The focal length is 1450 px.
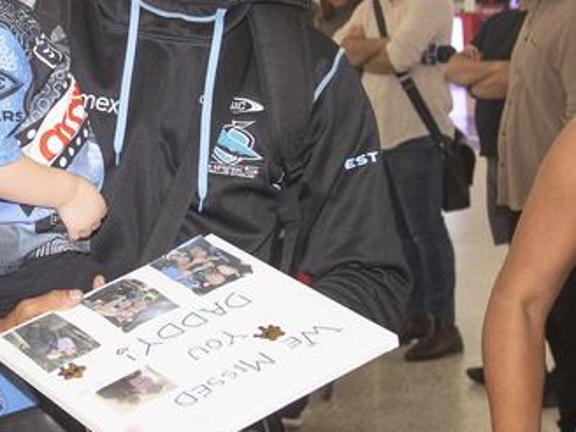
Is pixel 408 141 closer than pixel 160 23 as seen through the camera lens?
No

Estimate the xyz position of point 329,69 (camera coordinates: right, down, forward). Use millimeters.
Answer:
(63, -225, 2224)

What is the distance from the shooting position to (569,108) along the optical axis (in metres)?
5.01

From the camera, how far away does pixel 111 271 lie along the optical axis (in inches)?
84.0

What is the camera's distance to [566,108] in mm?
5092

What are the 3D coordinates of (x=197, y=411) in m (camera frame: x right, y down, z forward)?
(-0.10, 0.23, 1.70)

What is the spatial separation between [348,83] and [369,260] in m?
0.28

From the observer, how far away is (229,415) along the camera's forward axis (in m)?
1.70

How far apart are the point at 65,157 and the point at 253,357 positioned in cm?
47

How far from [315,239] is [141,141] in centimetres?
31

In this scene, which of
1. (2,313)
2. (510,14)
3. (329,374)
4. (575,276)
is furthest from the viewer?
(510,14)

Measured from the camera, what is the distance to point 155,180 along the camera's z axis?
2.14 meters

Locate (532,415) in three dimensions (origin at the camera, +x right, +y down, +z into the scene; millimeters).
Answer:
(358, 292, 2118)

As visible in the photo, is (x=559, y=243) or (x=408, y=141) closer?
(x=559, y=243)

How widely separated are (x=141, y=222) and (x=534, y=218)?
59cm

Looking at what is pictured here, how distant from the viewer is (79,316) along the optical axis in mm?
1860

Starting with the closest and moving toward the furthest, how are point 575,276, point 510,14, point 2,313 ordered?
point 2,313 < point 575,276 < point 510,14

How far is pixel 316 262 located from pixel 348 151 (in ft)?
0.58

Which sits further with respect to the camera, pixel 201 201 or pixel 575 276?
pixel 575 276

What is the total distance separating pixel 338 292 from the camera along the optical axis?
6.98 feet

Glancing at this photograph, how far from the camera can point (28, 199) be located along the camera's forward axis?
2.02m

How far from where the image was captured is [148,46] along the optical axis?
2167 millimetres

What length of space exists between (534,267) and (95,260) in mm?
651
